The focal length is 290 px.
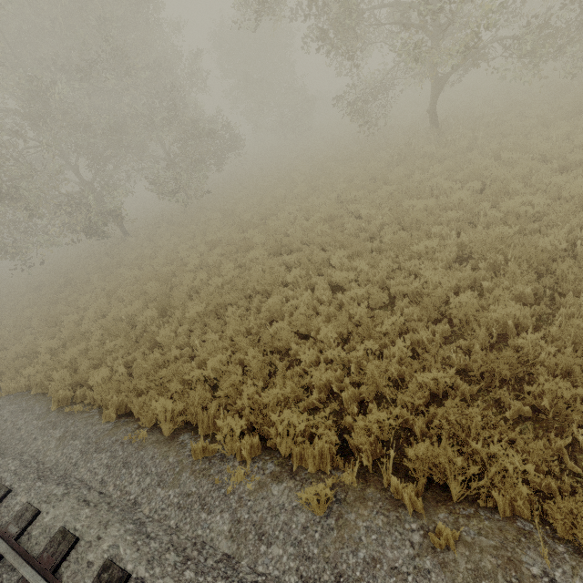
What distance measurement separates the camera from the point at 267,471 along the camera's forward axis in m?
4.21

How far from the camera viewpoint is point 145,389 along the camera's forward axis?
7102 millimetres

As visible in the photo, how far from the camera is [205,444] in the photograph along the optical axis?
4.74m

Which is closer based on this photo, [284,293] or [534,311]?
[534,311]

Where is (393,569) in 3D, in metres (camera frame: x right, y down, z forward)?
(1.01, 2.76, 2.89)

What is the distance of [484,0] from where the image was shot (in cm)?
1484

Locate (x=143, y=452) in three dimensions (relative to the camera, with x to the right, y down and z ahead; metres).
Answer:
(-2.63, 2.85, 5.18)

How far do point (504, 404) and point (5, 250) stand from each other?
24692mm

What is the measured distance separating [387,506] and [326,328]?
3.27 metres

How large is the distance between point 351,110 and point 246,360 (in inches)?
687

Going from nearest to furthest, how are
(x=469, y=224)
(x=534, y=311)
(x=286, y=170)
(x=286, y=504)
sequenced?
(x=286, y=504)
(x=534, y=311)
(x=469, y=224)
(x=286, y=170)

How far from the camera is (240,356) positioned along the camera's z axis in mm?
6520

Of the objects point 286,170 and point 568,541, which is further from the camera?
point 286,170

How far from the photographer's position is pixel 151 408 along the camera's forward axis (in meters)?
5.96

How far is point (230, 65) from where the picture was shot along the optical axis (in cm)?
2873

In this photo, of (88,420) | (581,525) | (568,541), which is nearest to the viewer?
(581,525)

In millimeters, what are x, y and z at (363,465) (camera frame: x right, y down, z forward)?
(1024, 2486, 4176)

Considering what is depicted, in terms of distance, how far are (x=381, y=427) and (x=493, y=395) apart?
5.72ft

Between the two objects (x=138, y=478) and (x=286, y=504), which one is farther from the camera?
(x=138, y=478)

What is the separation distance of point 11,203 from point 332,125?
2746 centimetres

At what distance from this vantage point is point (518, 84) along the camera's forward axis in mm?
16422

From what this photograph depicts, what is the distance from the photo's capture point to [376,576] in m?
2.89
